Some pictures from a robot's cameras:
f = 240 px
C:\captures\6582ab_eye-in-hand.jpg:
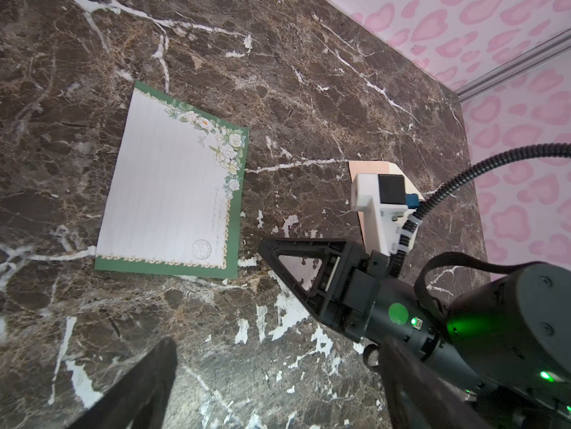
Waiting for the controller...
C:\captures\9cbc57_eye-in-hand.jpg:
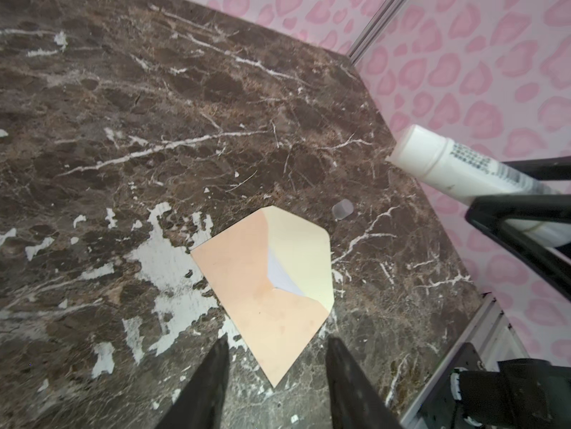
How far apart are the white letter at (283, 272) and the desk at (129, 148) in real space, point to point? Best guess: 22.7 cm.
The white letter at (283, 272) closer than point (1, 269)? No.
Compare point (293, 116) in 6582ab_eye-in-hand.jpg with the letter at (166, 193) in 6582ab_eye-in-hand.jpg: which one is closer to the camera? The letter at (166, 193) in 6582ab_eye-in-hand.jpg is closer to the camera.
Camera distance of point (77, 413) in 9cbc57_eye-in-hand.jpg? Estimated at 17.0 cm.
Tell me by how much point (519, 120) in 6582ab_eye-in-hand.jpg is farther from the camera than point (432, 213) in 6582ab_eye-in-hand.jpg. 13.7 cm behind.
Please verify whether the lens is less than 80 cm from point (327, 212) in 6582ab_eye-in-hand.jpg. Yes.
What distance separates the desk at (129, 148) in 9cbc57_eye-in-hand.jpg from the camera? Close to 26.8 cm.
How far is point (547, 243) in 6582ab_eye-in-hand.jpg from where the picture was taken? The depth is 60.3 cm.
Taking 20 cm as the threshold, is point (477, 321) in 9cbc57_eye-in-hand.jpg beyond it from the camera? Yes.
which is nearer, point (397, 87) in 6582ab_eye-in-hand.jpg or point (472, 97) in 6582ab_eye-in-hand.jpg Point (397, 87) in 6582ab_eye-in-hand.jpg is nearer the lens.
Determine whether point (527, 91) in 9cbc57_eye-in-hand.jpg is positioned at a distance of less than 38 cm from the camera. No.
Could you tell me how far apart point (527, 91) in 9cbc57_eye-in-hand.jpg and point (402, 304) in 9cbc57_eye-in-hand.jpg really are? About 49.7 cm, straight-line.
